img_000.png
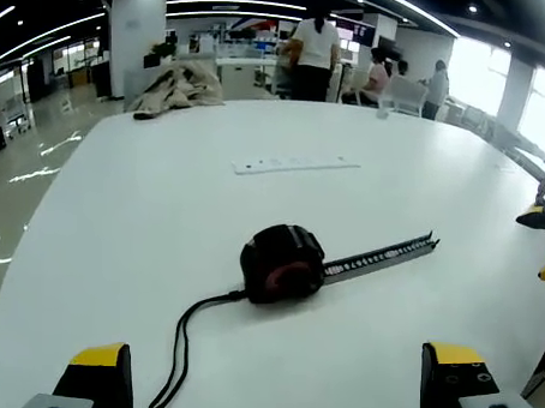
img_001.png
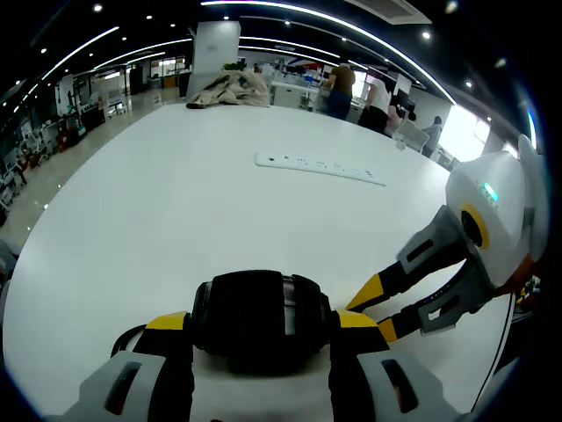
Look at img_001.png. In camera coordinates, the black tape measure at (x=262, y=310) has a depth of 7 cm.
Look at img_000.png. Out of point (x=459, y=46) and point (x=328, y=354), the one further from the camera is point (x=459, y=46).
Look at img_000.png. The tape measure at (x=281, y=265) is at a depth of 24 cm.
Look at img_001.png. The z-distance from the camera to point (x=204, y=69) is 350 cm.
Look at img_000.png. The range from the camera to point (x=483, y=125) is 351 cm.
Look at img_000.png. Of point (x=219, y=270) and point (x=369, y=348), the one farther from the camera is point (x=219, y=270).
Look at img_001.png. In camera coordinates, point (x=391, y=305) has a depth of 17 cm.
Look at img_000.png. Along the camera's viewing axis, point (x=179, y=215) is 38 cm out.
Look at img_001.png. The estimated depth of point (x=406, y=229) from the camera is 27 cm.
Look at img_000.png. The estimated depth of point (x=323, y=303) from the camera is 28 cm.
